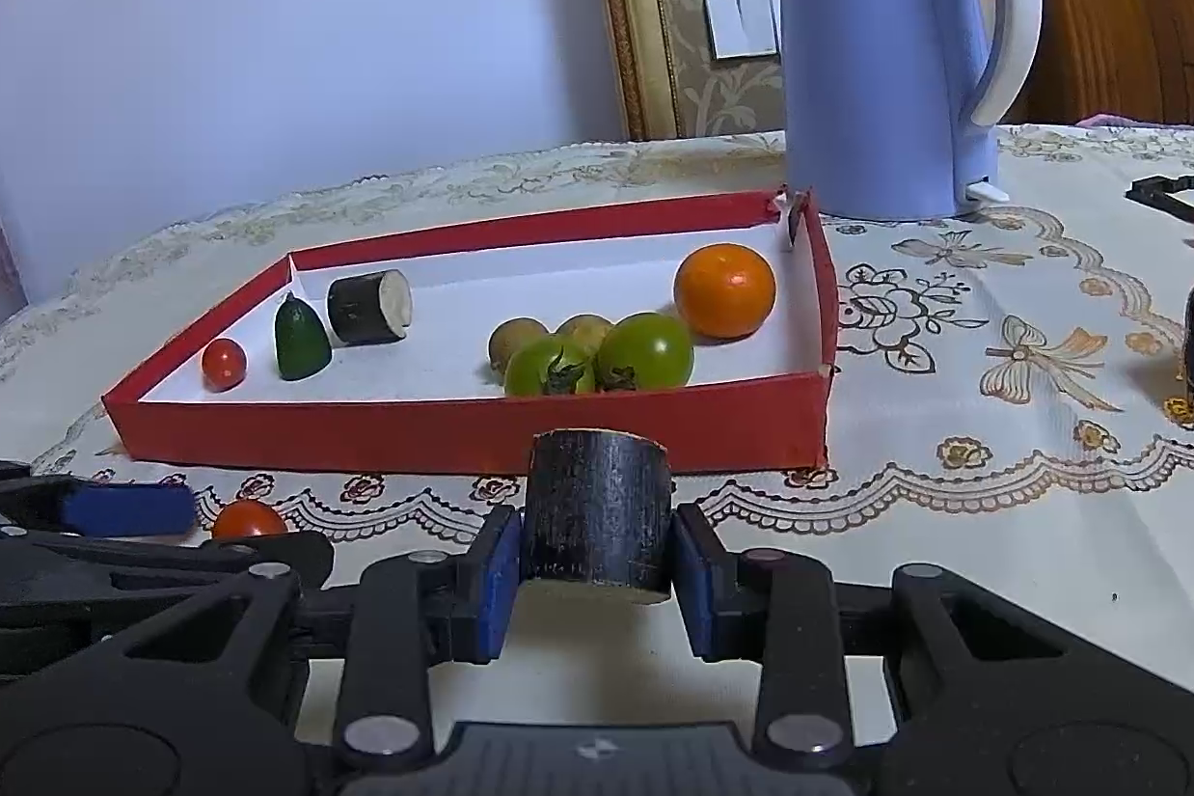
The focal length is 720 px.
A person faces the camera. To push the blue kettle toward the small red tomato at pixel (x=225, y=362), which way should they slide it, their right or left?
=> Right
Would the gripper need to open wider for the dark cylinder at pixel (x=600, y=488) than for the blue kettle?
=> No
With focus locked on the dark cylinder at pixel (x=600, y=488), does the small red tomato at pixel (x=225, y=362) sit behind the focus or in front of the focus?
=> Behind the focus
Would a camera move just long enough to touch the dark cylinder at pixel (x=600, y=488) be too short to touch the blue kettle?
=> Yes
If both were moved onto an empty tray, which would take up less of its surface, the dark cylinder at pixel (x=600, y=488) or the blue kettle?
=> The dark cylinder
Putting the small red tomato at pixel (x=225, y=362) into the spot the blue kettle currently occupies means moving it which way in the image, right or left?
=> Right
